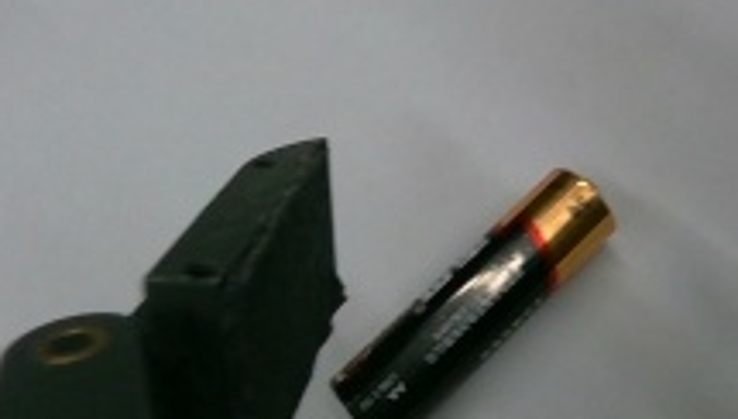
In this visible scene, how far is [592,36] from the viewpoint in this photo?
13.9 centimetres

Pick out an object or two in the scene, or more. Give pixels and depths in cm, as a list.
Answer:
- black AA battery [478, 307]: 11.0 cm

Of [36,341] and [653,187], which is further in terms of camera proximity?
[653,187]

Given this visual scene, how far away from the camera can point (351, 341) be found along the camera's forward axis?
126mm

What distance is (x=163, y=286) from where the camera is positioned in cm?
6.7

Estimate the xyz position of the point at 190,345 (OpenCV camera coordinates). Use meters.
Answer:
(-0.015, 0.011, 0.068)

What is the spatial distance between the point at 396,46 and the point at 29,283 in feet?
0.259

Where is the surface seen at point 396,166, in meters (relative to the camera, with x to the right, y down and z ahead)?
(0.005, -0.008, 0.137)

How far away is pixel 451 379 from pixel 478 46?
0.067m

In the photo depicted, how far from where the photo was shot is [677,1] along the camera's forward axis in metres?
0.138

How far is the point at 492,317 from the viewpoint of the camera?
11.0 cm

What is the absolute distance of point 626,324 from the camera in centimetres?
11.6

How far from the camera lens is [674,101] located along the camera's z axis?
129 mm

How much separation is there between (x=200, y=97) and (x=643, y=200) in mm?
88

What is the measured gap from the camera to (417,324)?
11.0cm

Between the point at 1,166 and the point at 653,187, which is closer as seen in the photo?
the point at 653,187

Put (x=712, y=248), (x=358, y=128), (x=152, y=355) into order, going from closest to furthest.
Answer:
(x=152, y=355) → (x=712, y=248) → (x=358, y=128)

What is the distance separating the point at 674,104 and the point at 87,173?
111 mm
